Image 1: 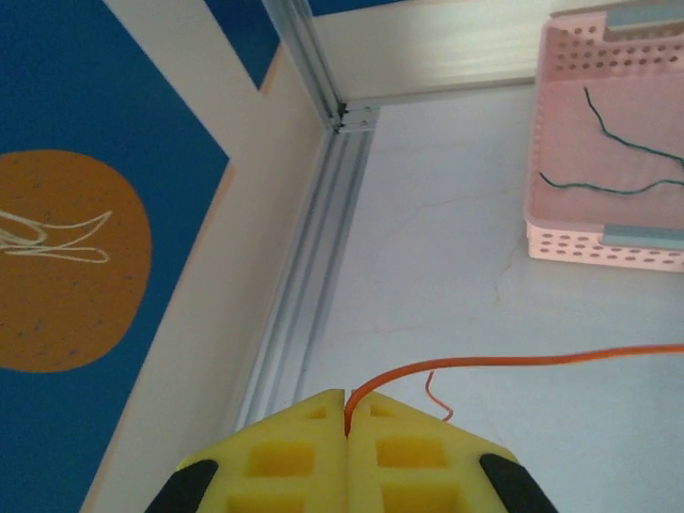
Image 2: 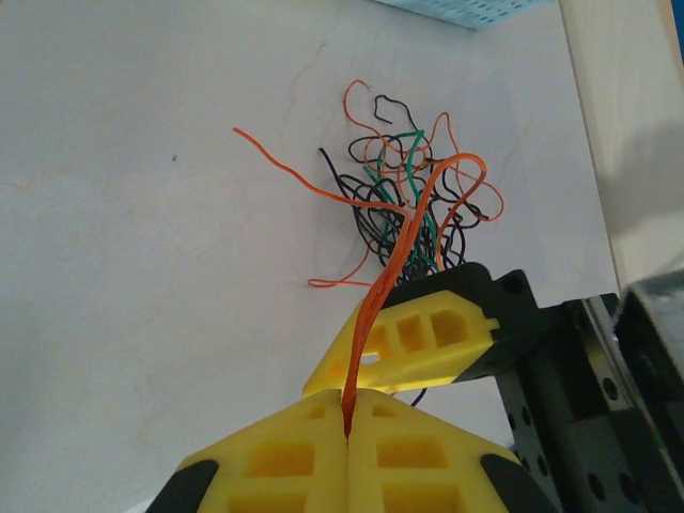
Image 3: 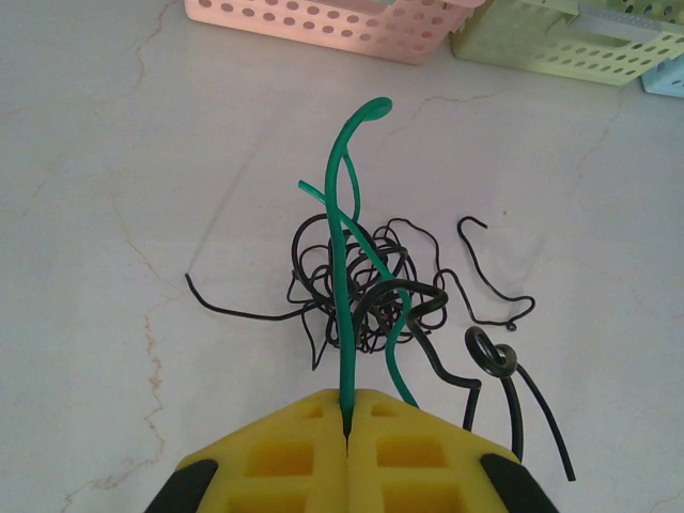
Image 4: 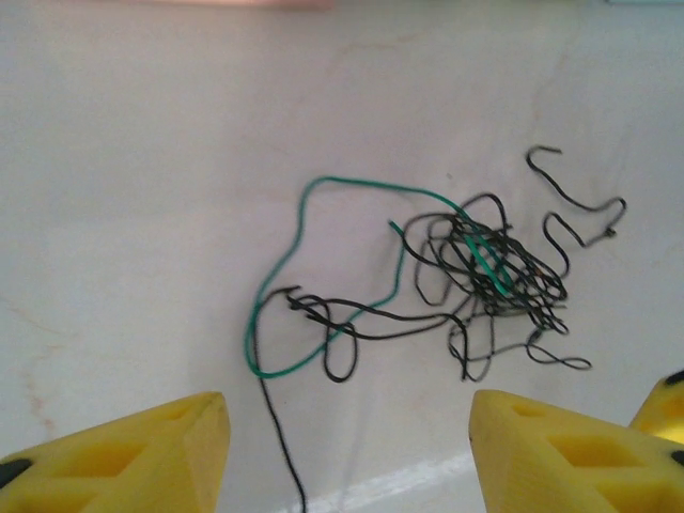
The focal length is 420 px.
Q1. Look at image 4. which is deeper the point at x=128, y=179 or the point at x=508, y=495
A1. the point at x=128, y=179

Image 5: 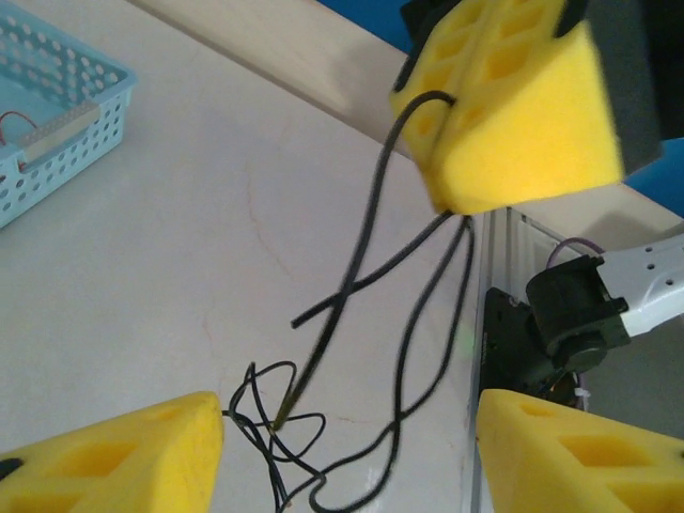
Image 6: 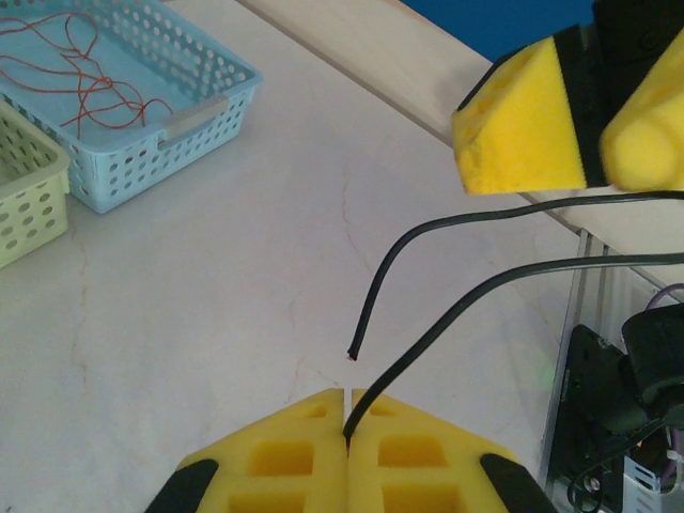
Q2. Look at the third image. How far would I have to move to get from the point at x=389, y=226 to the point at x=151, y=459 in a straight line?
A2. 215 mm

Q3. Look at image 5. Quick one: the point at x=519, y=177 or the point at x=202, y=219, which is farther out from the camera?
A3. the point at x=202, y=219

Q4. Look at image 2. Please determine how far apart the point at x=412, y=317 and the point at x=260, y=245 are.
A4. 167 mm

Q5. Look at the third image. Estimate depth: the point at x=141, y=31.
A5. 298 mm

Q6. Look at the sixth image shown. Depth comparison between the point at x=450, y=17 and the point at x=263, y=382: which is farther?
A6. the point at x=450, y=17

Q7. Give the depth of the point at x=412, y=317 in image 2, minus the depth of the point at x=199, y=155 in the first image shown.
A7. -299 mm

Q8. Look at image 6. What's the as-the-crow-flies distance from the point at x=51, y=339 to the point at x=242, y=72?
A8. 309 mm

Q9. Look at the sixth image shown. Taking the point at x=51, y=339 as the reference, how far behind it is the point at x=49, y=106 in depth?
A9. 116 mm

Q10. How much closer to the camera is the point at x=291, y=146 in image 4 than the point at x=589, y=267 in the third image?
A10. 85 mm

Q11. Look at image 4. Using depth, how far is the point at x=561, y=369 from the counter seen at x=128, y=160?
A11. 316 mm

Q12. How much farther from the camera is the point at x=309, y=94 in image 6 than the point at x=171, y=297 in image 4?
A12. 359 mm

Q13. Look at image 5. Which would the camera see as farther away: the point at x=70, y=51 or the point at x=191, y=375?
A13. the point at x=70, y=51

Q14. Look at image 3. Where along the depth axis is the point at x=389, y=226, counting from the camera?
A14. 314 mm

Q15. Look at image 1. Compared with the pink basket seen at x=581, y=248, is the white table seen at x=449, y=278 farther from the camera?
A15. yes

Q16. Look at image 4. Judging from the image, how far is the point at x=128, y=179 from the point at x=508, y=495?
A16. 245 mm

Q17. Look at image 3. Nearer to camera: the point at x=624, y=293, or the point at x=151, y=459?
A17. the point at x=151, y=459

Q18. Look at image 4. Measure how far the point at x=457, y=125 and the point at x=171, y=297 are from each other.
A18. 226 mm

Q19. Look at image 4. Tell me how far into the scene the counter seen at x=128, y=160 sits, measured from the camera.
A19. 245 mm

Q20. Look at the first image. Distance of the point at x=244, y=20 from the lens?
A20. 487 mm

